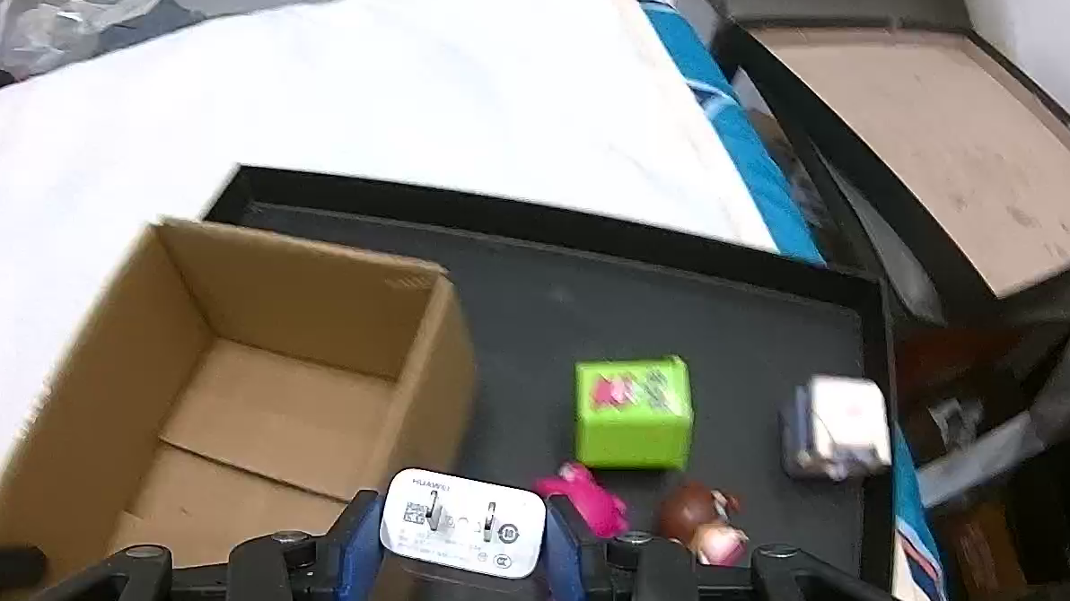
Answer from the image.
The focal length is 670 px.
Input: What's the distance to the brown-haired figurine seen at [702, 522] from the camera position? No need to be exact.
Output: The brown-haired figurine seen at [702, 522] sits about 0.29 m away.
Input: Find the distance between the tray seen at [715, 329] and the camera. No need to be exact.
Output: Close to 0.37 m.
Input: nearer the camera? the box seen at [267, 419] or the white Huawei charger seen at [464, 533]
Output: The white Huawei charger, by the look of it.
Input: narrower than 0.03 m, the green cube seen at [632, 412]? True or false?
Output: False.
